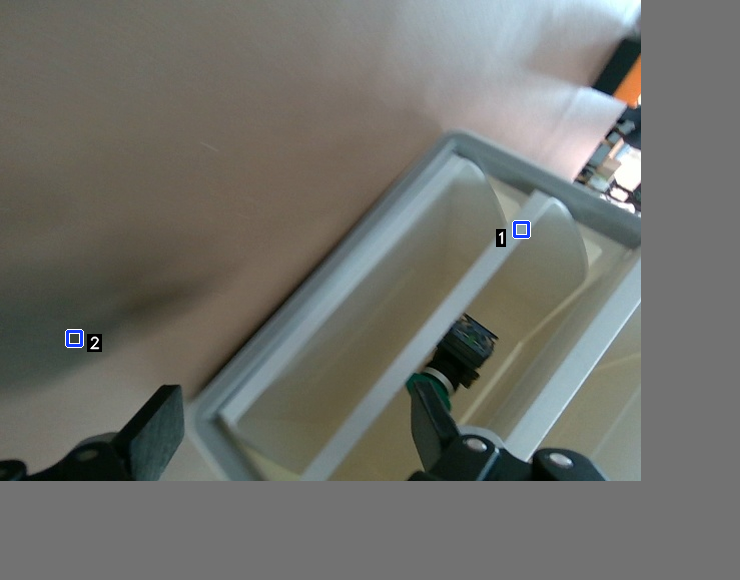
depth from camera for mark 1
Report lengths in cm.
24.6
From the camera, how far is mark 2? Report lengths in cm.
15.5
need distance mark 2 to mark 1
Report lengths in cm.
24.9
